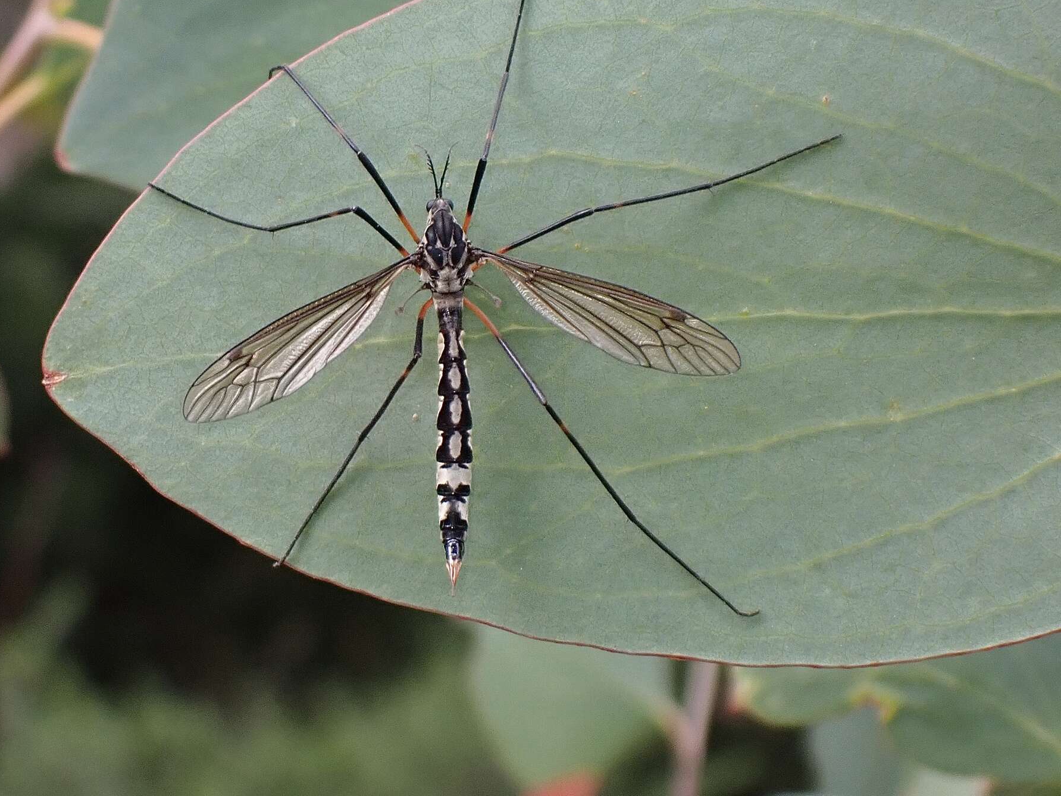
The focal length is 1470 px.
Where along the depth axis is the out of focus leaf at (563, 704), counting from the camera?
[A] 10.0 inches
[B] 4.9 inches
[C] 2.4 inches
Answer: B
Where along the depth axis is the spot at pixel (979, 496), counting from the camera?
[A] 1.5 inches
[B] 5.5 inches
[C] 2.8 inches
[D] 10.6 inches
Answer: C
Where along the depth axis is the spot at pixel (663, 425), counting from the camera?
[A] 3.0 inches
[B] 1.8 inches
[C] 0.6 inches
[D] 1.1 inches
Answer: A
Where along the depth axis is the spot at pixel (293, 184), counting from the camera?
[A] 5.6 inches
[B] 3.0 inches
Answer: B
Where along the depth axis is the spot at pixel (447, 506), counting from the camera?
[A] 4.8 inches
[B] 3.0 inches
Answer: B
Work out how far the spot at pixel (663, 425) is from the out of focus leaf at (563, 704).
[A] 0.9 inches
[B] 2.2 inches
[C] 1.4 inches
[D] 3.5 inches
Answer: B
